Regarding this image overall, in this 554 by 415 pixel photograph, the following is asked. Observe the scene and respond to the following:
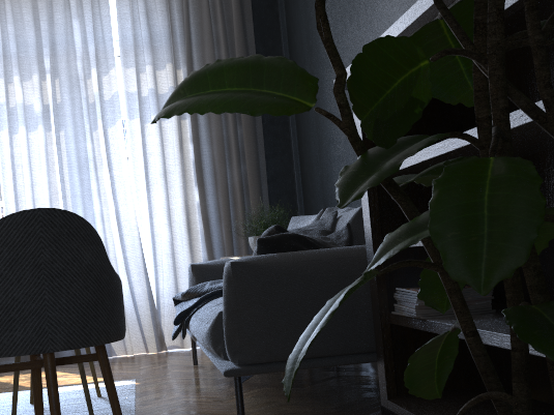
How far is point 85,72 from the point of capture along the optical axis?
625cm

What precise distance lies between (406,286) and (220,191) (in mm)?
3385

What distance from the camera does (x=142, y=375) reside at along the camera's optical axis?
4990mm

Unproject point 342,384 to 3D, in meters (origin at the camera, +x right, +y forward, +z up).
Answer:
(0.28, 4.03, -0.78)

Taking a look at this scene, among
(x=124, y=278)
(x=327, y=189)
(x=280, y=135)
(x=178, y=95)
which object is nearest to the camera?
(x=178, y=95)

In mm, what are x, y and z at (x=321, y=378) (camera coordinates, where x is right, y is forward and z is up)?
(206, 4281, -797)

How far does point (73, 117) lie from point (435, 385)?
5.40 meters

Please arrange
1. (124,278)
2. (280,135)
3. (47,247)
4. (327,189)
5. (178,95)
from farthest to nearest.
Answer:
(280,135) → (124,278) → (327,189) → (47,247) → (178,95)

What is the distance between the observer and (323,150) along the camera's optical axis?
5667 mm

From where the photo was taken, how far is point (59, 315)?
9.33 ft

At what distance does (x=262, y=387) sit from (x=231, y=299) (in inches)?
43.9

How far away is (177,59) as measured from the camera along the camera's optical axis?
6.36 m

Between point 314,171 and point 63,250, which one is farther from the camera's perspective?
point 314,171

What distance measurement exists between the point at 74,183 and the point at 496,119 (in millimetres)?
5534

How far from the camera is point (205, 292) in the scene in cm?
475

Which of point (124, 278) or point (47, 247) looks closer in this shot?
point (47, 247)

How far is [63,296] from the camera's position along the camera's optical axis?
2853mm

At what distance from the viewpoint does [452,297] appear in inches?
39.4

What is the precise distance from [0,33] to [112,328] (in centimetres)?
380

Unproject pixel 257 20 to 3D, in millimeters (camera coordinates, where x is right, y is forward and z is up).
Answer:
(-147, 6689, 1344)

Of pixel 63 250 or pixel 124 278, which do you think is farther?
pixel 124 278

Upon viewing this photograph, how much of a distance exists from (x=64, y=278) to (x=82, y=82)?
12.0 ft

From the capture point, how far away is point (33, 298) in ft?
9.22
